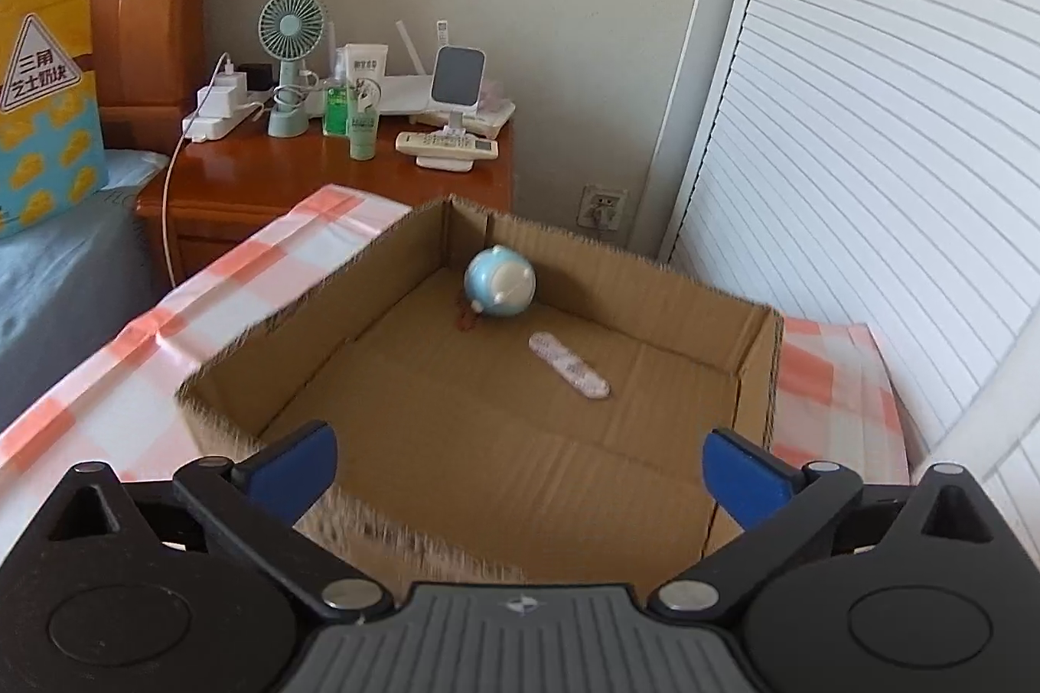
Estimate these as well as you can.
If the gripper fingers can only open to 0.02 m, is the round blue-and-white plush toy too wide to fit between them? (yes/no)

Yes

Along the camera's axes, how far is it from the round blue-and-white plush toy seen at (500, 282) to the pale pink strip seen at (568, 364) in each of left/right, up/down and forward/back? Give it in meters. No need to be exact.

0.04 m to the right; 0.05 m down; 0.00 m forward

